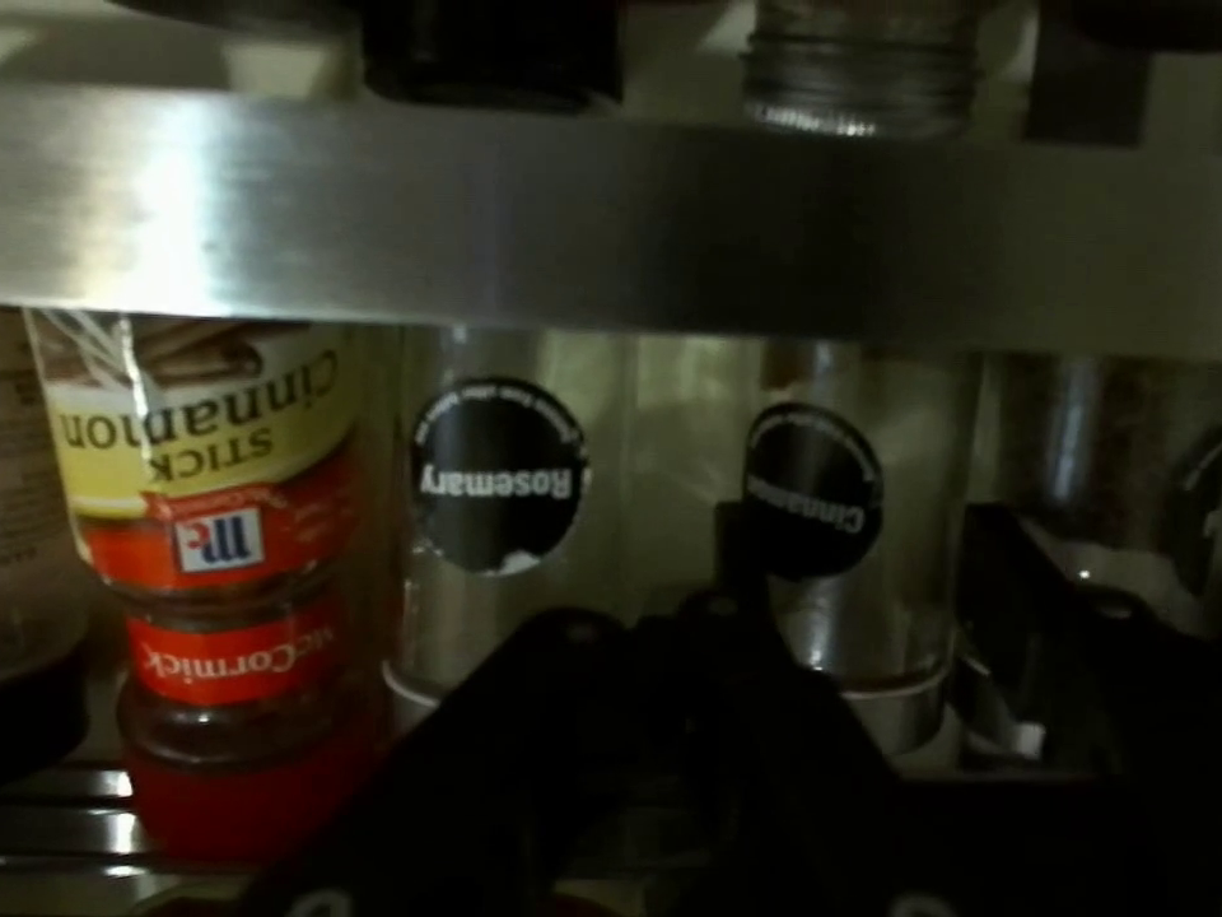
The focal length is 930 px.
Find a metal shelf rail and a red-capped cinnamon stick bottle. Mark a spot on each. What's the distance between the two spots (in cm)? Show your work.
Metal shelf rail: at (626, 218), depth: about 10.9 cm
Red-capped cinnamon stick bottle: at (208, 471), depth: about 13.6 cm
Offset across the image: about 6.9 cm
Depth offset = 13.6 - 10.9 = 2.7 cm
Total distance = sqrt(offset across the image^2 + depth offset^2) = sqrt(6.9^2 + 2.7^2) = 7.4 cm
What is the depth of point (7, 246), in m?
0.105
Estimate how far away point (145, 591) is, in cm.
14.4
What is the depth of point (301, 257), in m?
0.107
